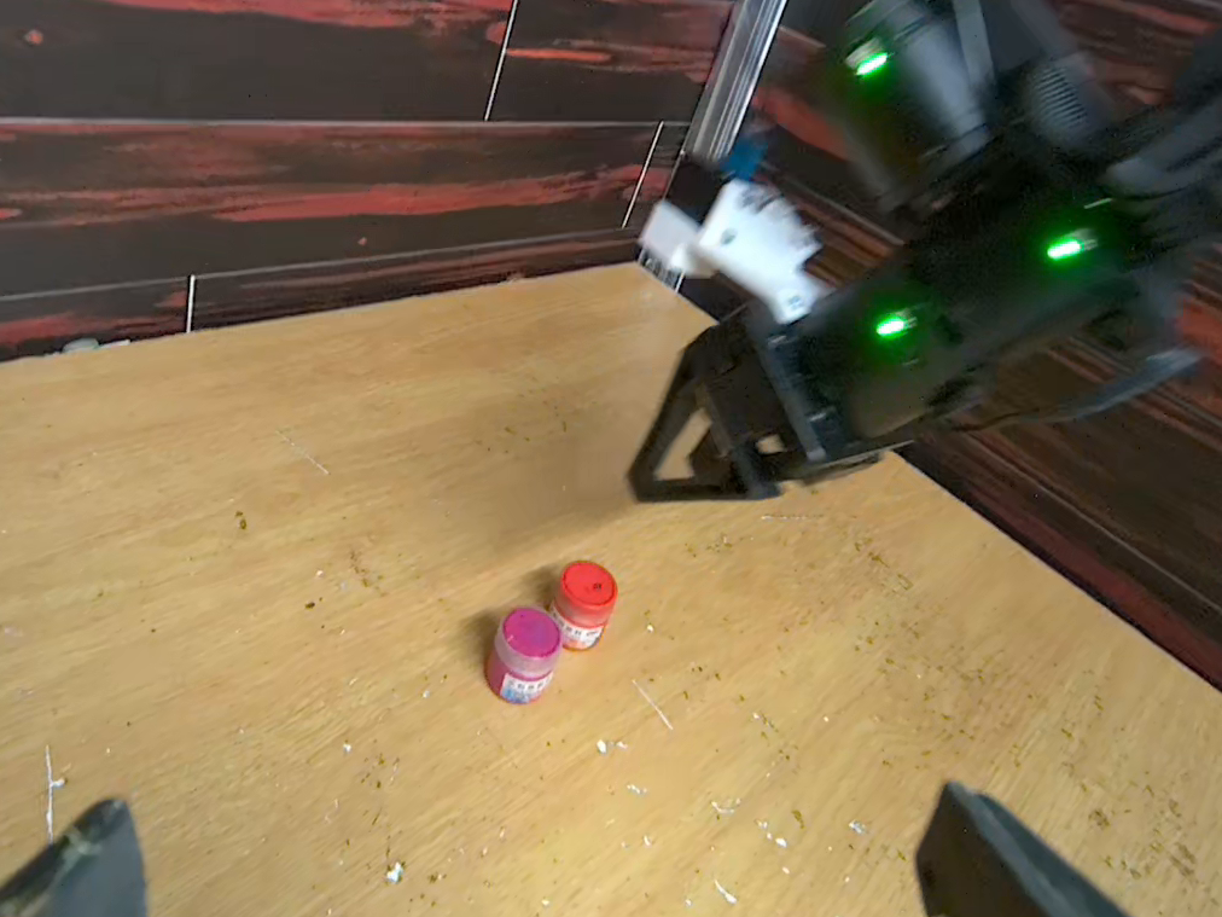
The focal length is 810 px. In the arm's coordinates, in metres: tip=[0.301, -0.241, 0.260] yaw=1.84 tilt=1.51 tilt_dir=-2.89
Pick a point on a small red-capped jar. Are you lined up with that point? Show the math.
Small red-capped jar: pixel (582, 609)
Where the gripper would land if lowered vertically: below the image
Offset right in the image: about 0.085 m
Offset up in the image: about 0.256 m
Image right, in the arm's axes = (cos(yaw), sin(yaw)) = (cos(1.84), sin(1.84)) = (-0.266, 0.964)
Image up, in the arm's axes = (-sin(yaw), cos(yaw)) = (-0.964, -0.266)
Move = offset right * image right + offset up * image up = 0.085 * (-0.266, 0.964) + 0.256 * (-0.964, -0.266) = (-0.269, 0.014) m
New position = tip + move = (0.301, -0.241) + (-0.269, 0.014) = (0.032, -0.227) m
Length of the move = sqrt((-0.269)^2 + 0.014^2) = 0.269 m
Lined up (within 0.02 m)? 0.269 >= 0.02, so no
